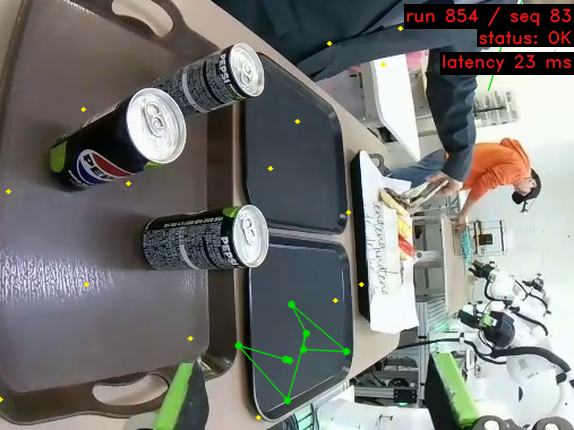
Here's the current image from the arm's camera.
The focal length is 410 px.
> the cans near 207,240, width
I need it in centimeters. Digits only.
4.9
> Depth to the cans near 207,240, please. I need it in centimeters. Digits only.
32.2
